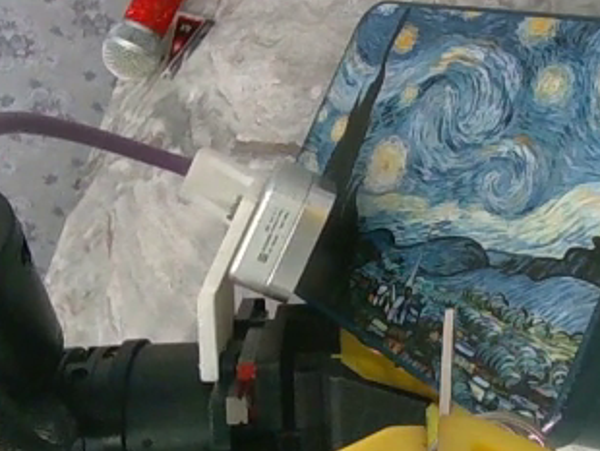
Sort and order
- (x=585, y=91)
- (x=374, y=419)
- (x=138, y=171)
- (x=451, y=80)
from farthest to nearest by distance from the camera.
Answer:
(x=138, y=171) > (x=451, y=80) > (x=374, y=419) > (x=585, y=91)

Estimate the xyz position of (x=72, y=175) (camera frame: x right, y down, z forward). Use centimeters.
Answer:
(-22.8, -5.3, 81.4)

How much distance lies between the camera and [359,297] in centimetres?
26.6

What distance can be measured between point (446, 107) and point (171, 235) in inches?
13.80

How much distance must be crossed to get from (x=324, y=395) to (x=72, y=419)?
7.9 cm

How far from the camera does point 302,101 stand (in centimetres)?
49.5

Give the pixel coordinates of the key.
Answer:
[444,368]

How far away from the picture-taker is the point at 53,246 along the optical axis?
806 millimetres

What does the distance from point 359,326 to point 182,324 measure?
0.933 feet

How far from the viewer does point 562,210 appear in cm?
21.0

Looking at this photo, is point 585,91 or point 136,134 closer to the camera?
point 585,91

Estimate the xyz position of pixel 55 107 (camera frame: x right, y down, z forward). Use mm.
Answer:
(-243, -120, 802)

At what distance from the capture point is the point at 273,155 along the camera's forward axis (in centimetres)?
50.2

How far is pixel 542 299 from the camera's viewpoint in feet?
0.675

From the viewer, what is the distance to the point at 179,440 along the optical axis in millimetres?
250

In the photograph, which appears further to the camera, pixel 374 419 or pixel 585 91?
pixel 374 419

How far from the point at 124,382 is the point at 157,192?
0.372 meters

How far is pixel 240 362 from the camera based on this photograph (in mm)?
249
